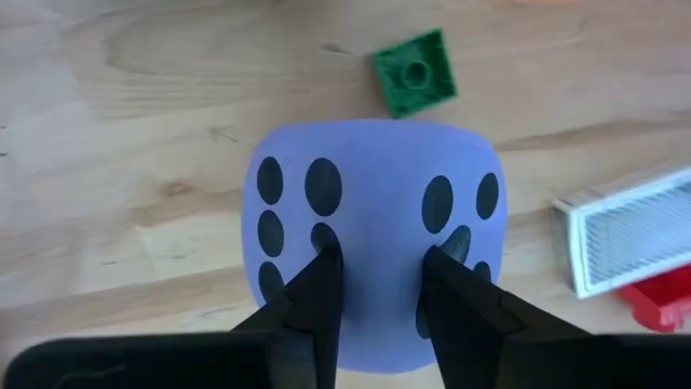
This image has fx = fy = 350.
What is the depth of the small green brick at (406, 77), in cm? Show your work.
Real span ≈ 3.2 cm
Edge pixels: (381, 86), (449, 63)
Apparent span = √((449 - 381)² + (86 - 63)²) = 72 px
Depth = focal length × real span / apparent span = 350 × 3.2 / 72 = 15.6 cm
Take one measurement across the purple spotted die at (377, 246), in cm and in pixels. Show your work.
Real span ≈ 9.3 cm
Edge pixels: (243, 246), (501, 246)
Apparent span = 501 - 243 = 258 px
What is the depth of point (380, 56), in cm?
16.4
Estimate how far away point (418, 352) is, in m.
0.10
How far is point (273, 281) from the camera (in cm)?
12.1
